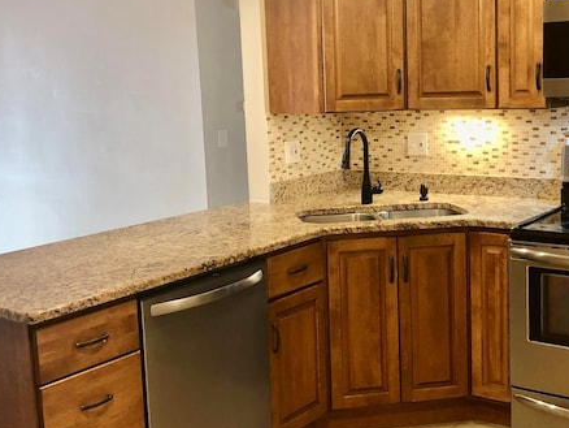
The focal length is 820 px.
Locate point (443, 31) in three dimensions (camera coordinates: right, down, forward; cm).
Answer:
(69, -79, 350)

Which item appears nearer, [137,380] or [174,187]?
[137,380]

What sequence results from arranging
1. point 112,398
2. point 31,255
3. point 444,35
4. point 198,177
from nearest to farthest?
point 112,398 → point 31,255 → point 444,35 → point 198,177

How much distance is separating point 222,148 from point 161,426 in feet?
8.36

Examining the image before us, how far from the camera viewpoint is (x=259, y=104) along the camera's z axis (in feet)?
12.5

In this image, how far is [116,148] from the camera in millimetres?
5245

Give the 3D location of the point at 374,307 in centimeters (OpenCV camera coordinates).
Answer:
(37, 38, 333)

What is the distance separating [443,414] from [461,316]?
454 mm

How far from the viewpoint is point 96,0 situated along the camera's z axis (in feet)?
16.9

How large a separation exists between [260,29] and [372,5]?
531 mm

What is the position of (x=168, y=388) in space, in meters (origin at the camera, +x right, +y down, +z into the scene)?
(-0.36, 0.54, 2.59)

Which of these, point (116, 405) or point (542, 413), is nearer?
point (116, 405)

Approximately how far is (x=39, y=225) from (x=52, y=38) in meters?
1.33

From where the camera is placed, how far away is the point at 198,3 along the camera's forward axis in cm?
468

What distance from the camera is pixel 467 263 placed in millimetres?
3274

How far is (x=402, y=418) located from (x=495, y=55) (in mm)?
1577

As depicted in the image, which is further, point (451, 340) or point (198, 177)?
point (198, 177)

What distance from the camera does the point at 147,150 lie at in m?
5.08

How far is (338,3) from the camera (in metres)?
3.56

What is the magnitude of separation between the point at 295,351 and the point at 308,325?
0.38ft

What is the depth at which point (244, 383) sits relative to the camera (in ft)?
9.53

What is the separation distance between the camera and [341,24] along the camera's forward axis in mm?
3583

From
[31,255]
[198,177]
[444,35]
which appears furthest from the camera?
[198,177]
